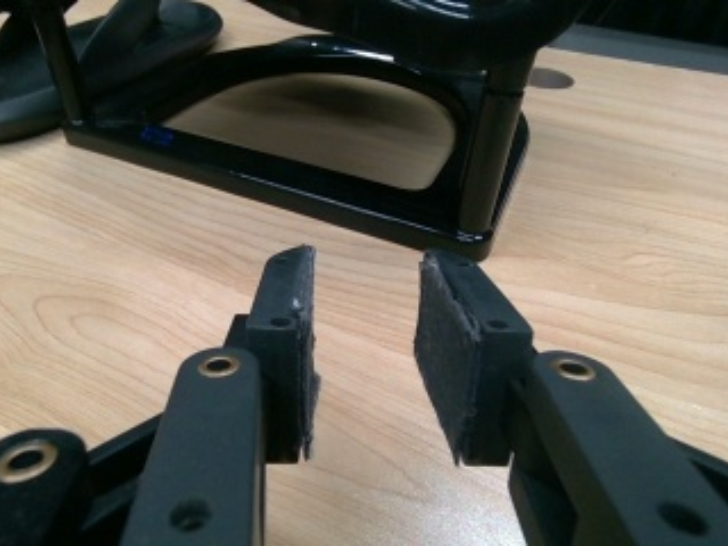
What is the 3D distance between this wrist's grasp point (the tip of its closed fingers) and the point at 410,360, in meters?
0.08

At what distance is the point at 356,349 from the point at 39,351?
12.1cm

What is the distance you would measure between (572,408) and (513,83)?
15.2 cm

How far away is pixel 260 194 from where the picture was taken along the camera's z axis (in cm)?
25.8

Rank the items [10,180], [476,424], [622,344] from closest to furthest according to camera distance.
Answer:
[476,424] < [622,344] < [10,180]

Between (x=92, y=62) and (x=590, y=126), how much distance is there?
341 millimetres

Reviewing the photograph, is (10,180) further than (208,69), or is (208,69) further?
(208,69)

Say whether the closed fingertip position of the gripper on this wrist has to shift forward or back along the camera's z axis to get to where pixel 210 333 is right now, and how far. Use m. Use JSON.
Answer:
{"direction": "forward", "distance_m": 0.078}

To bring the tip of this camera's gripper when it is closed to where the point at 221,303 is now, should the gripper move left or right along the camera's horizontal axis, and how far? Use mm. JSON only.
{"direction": "left", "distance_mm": 60}

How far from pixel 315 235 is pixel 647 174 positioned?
20.9 cm

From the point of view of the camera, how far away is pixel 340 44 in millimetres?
406

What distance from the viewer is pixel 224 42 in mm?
457

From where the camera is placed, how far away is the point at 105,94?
31.9 cm

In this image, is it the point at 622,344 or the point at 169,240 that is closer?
the point at 622,344

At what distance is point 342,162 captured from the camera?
29.8 cm

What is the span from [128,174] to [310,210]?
0.11m

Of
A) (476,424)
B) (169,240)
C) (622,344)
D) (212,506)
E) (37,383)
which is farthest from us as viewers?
(169,240)

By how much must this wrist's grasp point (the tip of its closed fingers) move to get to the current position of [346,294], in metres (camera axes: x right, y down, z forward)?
(-0.008, 0.003, 0.101)

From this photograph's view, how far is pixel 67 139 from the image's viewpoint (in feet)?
0.97

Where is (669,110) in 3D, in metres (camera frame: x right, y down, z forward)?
(0.227, -0.122, 0.385)

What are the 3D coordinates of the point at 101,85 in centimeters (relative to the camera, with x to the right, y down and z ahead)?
(-17.5, -12.5, 31.5)

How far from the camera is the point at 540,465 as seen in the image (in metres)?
0.07

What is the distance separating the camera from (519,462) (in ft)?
0.24

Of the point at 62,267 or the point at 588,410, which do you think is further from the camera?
the point at 62,267

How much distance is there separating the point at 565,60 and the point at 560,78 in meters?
0.05

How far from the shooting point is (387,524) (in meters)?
0.14

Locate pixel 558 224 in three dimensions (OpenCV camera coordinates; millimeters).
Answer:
(100, -25, 263)
